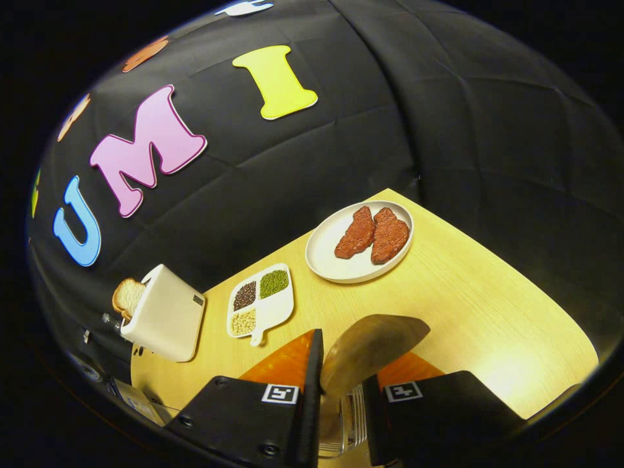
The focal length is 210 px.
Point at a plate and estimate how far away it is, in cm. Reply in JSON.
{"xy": [320, 264], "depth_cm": 35.2}
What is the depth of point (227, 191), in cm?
47.5
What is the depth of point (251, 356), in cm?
26.2
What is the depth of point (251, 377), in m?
0.071
